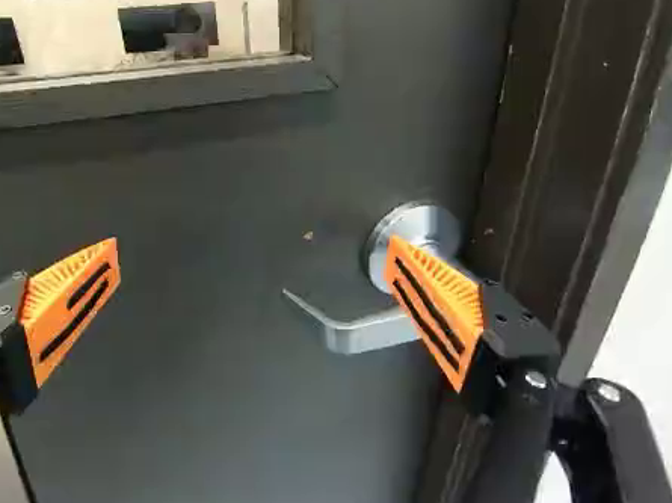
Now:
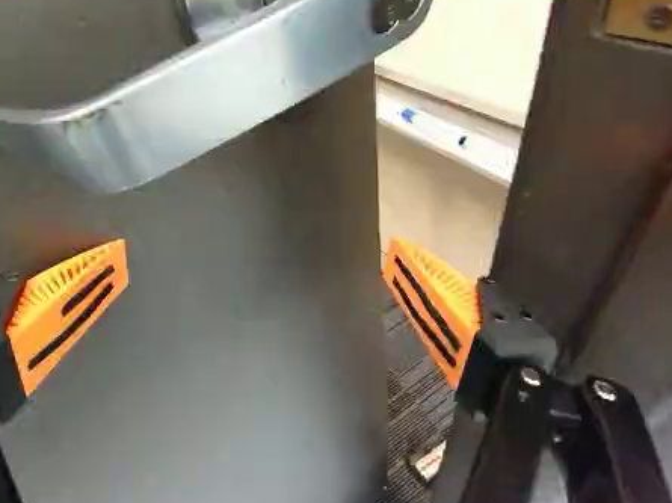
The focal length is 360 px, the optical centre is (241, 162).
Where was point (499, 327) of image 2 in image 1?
on the gripper
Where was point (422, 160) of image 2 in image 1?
hidden
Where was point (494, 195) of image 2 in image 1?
hidden
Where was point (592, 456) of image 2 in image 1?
on the gripper
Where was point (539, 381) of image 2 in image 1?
on the gripper
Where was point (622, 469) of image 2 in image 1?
on the gripper
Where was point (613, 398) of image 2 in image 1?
on the gripper
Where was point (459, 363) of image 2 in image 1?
on the gripper
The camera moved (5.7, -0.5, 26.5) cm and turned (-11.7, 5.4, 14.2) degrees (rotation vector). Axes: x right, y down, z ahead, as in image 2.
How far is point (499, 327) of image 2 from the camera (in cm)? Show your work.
Match in image 1: it moves with the camera, so can't triangulate
Estimated depth ≈ 11.7 cm
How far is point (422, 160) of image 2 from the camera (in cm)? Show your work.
Match in image 1: hidden, so can't triangulate
Estimated depth ≈ 77.0 cm
